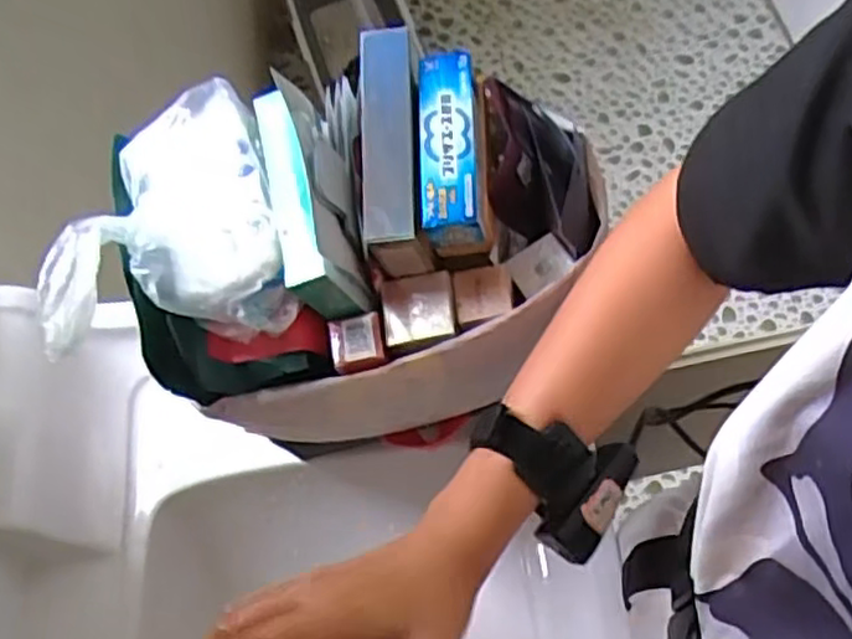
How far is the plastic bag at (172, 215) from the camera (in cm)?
43.6
